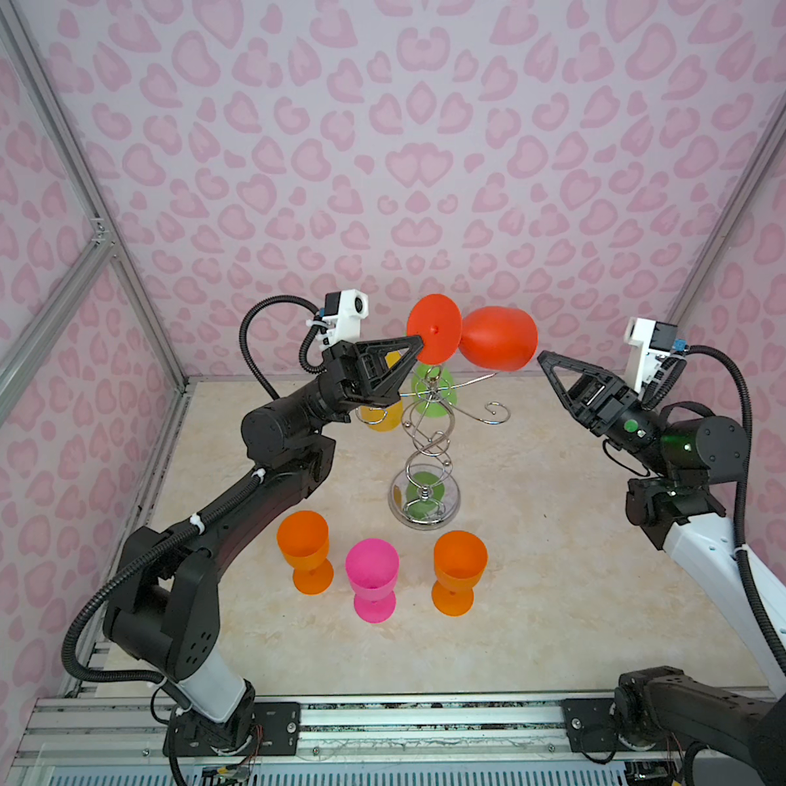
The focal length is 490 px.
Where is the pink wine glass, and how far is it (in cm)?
(374, 562), 77.4 cm
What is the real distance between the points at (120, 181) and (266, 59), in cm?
34.6
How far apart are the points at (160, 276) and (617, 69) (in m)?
0.925
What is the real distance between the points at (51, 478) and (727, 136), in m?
1.295
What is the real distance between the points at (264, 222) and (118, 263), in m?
0.309
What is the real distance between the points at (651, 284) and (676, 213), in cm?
16.2
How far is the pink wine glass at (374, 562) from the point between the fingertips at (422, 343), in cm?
39.3
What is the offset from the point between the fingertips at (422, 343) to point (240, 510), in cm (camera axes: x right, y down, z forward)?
-19.5, 18.1, -2.0
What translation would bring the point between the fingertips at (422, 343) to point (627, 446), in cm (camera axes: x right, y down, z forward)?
24.8, 11.6, 4.2
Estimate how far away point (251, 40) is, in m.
0.748
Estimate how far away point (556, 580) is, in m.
0.903
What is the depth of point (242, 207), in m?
0.937
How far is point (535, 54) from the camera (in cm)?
76.5
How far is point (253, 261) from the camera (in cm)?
102.2
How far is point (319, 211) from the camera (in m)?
0.946
